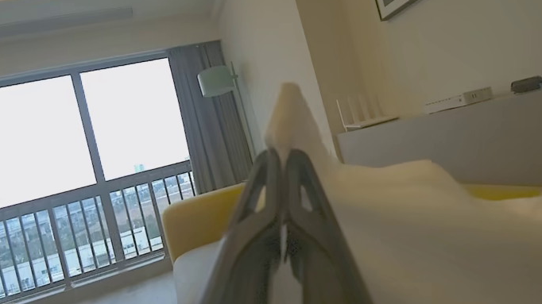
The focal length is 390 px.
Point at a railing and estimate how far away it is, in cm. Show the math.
Pixel: (54, 232)
Edges: (78, 189), (100, 271)
Size in pixels = √((100 − 78)² + (271 − 189)²) = 85 px
True size ≈ 78.6 cm
Depth = focal length × true size ÷ size in pixels = 390 × 78.6 ÷ 85 = 360.6 cm
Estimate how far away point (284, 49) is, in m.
2.405
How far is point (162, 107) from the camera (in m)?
3.898
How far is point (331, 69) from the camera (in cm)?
206.3
